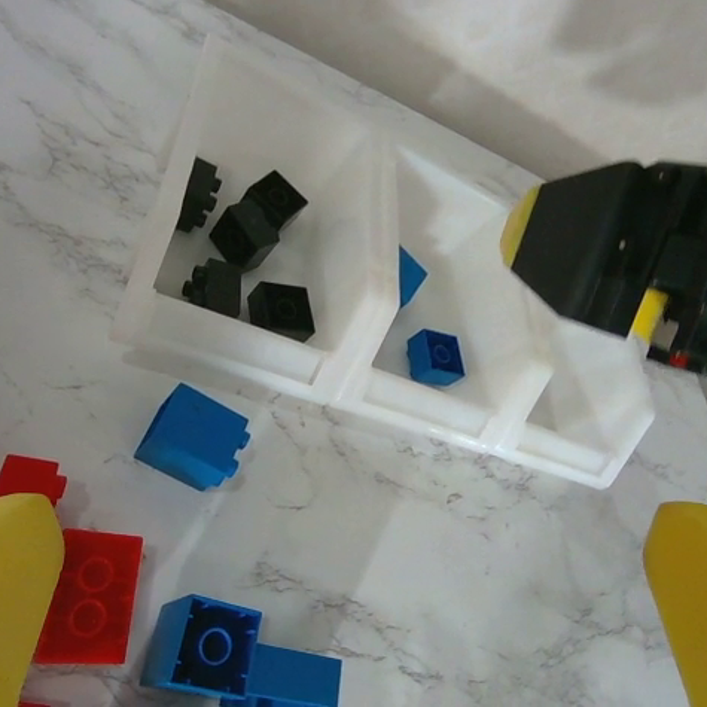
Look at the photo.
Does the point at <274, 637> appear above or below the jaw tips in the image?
Below
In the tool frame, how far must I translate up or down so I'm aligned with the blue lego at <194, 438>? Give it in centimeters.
9.5 cm down
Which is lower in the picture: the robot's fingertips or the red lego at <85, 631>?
The red lego at <85, 631>
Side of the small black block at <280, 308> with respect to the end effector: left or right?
Left
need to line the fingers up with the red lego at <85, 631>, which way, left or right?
Left
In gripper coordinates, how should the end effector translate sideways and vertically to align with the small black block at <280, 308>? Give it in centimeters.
4.3 cm left, 7.4 cm down
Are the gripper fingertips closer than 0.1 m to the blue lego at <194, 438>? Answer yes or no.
No
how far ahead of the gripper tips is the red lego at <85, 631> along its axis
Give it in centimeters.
Around 6.8 cm
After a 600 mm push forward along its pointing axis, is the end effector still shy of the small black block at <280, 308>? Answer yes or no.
No
